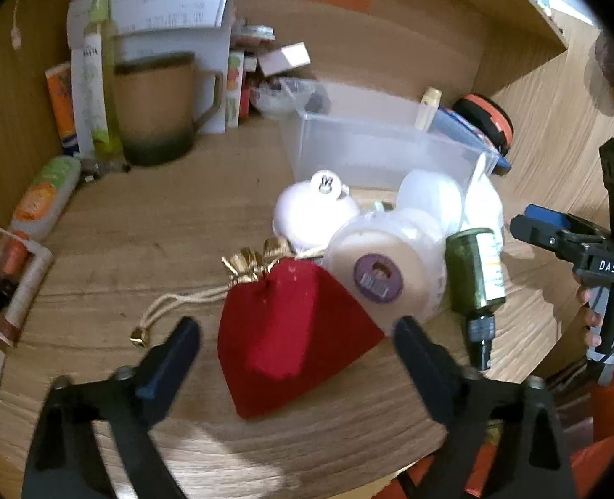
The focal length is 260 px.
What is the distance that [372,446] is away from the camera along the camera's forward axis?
100mm

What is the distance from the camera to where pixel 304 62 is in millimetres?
299

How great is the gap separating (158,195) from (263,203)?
96mm

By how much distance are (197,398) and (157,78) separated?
0.245 m

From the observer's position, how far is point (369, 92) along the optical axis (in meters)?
0.313

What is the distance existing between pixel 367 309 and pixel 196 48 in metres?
0.310

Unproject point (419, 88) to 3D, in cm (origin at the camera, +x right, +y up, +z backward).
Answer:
(24.1, 34.0, -43.4)

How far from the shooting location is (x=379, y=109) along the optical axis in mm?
338

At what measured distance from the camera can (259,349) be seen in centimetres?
11.9

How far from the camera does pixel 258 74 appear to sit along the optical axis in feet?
0.989

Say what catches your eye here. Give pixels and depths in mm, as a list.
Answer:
- brown mug (160,107): 186 mm
- white round jar (382,271): 118 mm
- red velvet pouch (290,334): 122 mm
- green bottle (477,267): 144 mm

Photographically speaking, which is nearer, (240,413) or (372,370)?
(240,413)

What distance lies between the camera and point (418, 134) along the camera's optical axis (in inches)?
8.32

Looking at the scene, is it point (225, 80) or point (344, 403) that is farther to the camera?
point (225, 80)

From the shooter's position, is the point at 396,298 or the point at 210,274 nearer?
the point at 396,298

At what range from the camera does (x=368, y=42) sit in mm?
346

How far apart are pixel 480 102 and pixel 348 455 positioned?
597 millimetres

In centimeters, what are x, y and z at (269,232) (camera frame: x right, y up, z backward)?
(-2.8, 1.3, -19.1)
